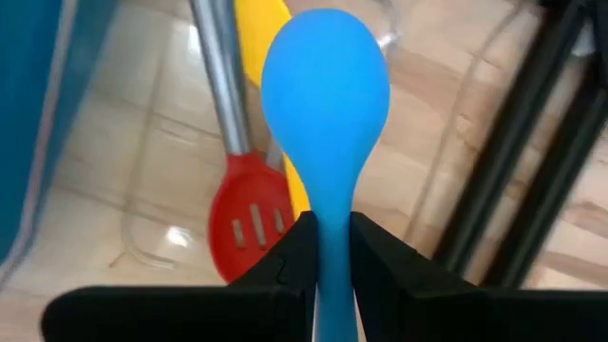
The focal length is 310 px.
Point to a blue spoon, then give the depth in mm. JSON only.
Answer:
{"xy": [325, 85], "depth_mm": 103}

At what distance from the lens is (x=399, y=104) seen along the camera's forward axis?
22.8cm

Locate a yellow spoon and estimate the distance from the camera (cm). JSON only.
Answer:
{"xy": [255, 24], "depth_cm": 18.7}

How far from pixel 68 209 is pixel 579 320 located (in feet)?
0.840

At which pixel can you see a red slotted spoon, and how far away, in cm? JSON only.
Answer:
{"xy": [249, 223], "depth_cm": 20.7}

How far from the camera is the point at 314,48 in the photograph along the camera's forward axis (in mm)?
104

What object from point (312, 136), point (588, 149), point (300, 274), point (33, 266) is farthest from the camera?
point (588, 149)

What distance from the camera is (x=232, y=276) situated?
0.683 feet

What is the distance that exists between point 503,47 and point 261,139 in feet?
0.642

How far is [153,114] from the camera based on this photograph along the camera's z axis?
0.666 feet

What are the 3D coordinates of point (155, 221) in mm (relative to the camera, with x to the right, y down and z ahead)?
(-106, 35, 215)

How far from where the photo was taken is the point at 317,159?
10.3 cm

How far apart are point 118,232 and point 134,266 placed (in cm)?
2.7

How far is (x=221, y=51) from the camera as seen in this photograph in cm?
18.5

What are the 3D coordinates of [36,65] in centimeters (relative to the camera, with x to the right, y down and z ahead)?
(-11.9, -4.7, 13.5)

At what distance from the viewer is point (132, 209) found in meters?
0.212

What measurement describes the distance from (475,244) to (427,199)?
0.052 meters

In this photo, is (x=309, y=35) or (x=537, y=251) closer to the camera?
(x=309, y=35)

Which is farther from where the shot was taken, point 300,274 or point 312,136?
point 312,136

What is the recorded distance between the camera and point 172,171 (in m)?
0.211
